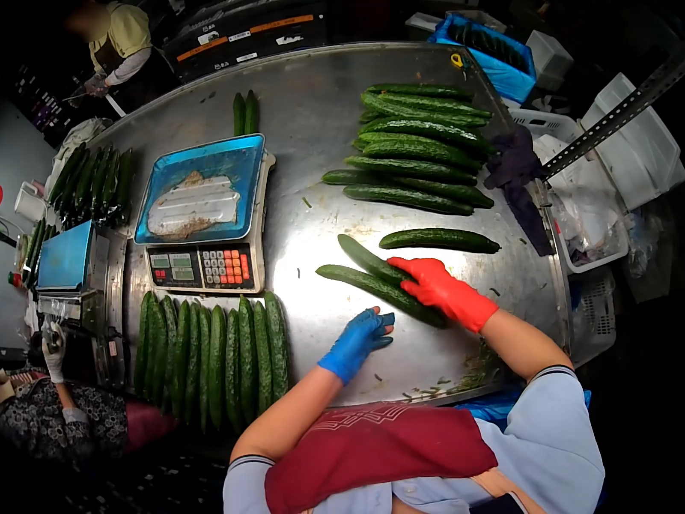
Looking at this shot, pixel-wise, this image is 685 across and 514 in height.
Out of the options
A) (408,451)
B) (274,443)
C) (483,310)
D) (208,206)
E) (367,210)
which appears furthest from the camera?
(367,210)

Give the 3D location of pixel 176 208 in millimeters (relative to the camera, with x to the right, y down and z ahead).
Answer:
(-364, -105, 486)

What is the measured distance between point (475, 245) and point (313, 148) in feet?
1.435

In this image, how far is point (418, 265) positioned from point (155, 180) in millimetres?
630

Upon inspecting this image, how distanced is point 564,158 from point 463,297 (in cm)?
45.5

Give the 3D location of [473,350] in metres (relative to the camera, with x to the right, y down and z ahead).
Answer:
(0.261, 0.189, 0.455)

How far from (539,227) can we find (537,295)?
16.2 cm

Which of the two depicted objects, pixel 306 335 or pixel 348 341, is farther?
pixel 306 335

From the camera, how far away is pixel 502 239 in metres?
0.505

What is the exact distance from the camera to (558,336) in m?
0.434

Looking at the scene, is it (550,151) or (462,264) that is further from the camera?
(550,151)

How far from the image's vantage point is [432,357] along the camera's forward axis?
0.470 metres

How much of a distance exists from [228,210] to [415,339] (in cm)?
44.4

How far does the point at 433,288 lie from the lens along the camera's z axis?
0.393m

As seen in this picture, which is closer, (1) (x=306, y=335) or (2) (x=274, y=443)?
(2) (x=274, y=443)

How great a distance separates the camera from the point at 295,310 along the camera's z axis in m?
0.518

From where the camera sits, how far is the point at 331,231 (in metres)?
0.552

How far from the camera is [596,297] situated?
2.762 feet

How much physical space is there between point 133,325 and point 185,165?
463 mm

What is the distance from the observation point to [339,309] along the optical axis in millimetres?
510

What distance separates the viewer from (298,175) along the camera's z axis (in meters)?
0.589

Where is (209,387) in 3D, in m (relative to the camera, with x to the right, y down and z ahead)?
(-0.279, 0.268, 0.447)

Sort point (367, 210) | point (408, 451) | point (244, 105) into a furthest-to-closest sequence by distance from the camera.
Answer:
point (244, 105)
point (367, 210)
point (408, 451)
